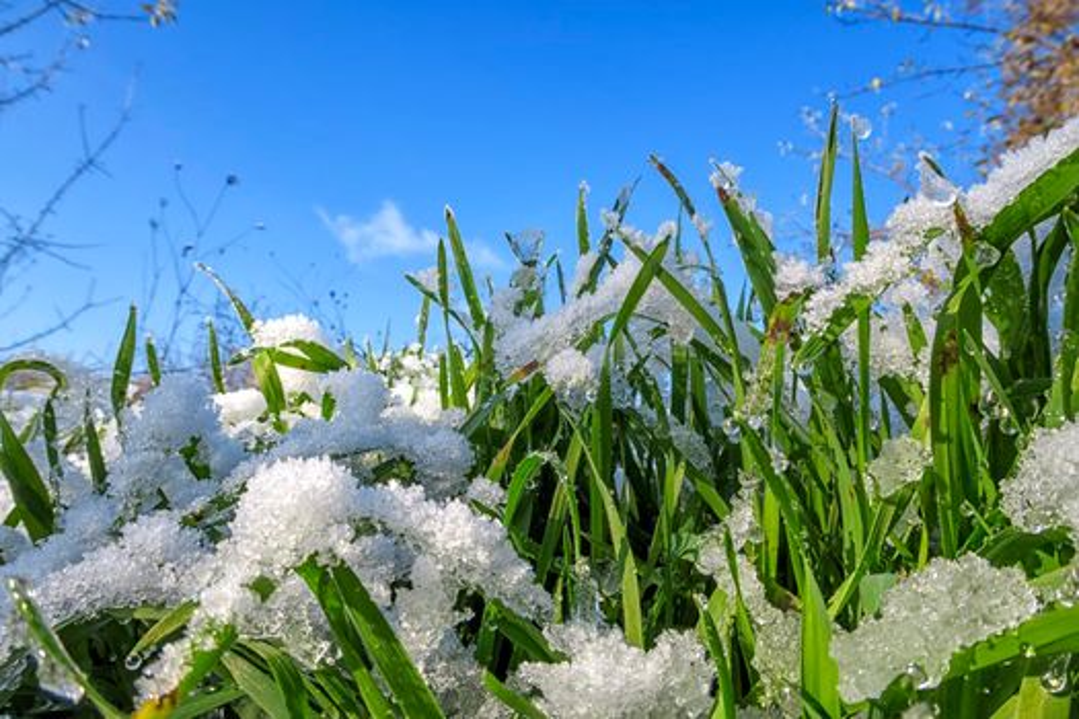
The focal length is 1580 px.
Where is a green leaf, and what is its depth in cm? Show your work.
Location: (827, 192)
Opposite edges: (821, 261), (833, 105)
Span in pixels = √((833 − 821)² + (261 − 105)²) = 156 px
Actual span ≈ 4.7 cm
Depth = focal length × actual span ÷ span in pixels = 1580 × 4.7 ÷ 156 = 47.6 cm
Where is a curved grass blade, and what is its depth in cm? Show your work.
Location: (124, 364)
Opposite edges: (118, 420), (132, 305)
Span in pixels = √((132 − 118)² + (420 − 305)²) = 116 px
Actual span ≈ 3.8 cm
Depth = focal length × actual span ÷ span in pixels = 1580 × 3.8 ÷ 116 = 51.8 cm
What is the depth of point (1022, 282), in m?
0.440
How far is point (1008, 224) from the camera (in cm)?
40.1
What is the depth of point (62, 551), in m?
0.451
